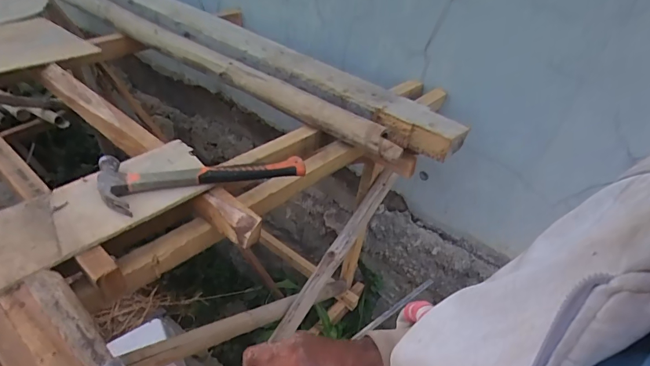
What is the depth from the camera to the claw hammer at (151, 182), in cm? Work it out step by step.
Edge pixels: (98, 174), (305, 175)
True span parallel to the image plane ≈ 34.5 cm
Span in the image = √((305 − 98)² + (175 − 174)²) = 207 px
Focal length ≈ 400 px
Distance from the camera = focal length × true span ÷ span in the image = 400 × 34.5 ÷ 207 = 66.7 cm
